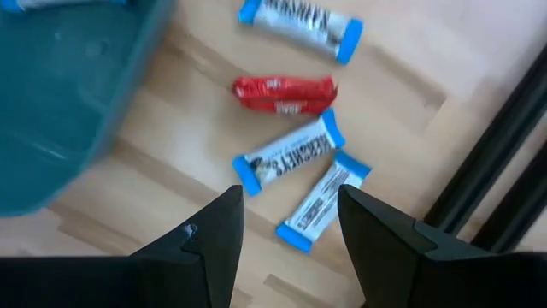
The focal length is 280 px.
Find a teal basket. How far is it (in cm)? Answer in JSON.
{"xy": [59, 94], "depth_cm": 21.9}
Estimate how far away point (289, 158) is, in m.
0.226
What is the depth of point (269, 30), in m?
0.217
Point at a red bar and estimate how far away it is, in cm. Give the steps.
Location: (285, 92)
Edge pixels: (233, 94), (336, 95)
Span in the image = sqrt((336 - 233)^2 + (95 - 94)^2) = 103 px
True span ≈ 7.8 cm
Depth = focal length * true span / span in the image = 280 * 7.8 / 103 = 21.2 cm
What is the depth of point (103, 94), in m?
0.219
